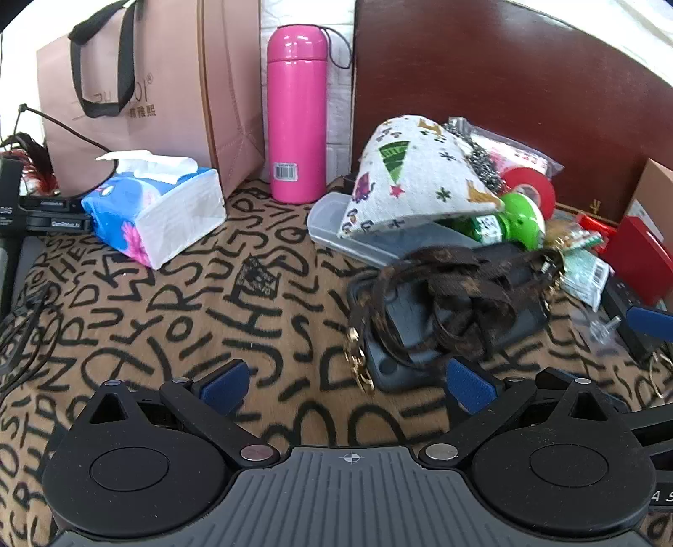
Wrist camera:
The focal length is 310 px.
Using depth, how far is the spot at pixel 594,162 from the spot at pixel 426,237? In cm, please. 26.8 cm
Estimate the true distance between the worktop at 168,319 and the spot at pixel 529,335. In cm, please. 26.4 cm
